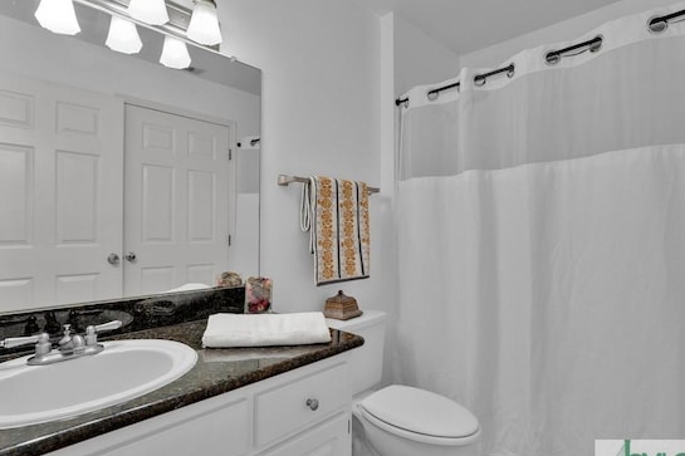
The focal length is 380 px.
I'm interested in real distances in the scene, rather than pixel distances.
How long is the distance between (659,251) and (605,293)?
0.24 m

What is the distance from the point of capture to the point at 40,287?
105cm

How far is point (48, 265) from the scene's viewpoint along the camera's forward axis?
42.1 inches

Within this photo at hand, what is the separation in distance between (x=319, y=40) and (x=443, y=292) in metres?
1.47

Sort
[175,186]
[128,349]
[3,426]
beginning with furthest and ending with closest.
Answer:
[175,186] > [128,349] > [3,426]

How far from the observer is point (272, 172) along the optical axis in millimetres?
1690

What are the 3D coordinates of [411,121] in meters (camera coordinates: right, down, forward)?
(0.39, -0.61, 2.18)

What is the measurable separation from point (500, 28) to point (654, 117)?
1247mm

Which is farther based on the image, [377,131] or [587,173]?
[377,131]

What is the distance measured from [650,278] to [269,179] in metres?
1.55

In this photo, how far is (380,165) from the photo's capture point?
2319 mm

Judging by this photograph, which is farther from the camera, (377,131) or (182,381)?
(377,131)

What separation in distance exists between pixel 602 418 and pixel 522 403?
0.31 meters

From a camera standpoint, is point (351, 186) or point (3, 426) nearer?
point (3, 426)

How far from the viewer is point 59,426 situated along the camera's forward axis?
645 millimetres

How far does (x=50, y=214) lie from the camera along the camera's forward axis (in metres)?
1.07

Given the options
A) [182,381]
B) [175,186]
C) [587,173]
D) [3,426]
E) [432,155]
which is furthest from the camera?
[432,155]

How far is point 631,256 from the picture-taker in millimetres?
1527

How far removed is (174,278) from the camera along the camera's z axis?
1347 millimetres

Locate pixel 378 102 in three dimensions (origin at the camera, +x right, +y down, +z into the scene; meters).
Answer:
(0.22, -0.76, 2.30)

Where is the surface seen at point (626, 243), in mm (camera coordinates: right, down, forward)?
(1103, 58, 1537)

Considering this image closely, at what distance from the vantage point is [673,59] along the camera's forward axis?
146 centimetres

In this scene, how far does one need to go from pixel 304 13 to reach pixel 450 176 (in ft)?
3.68
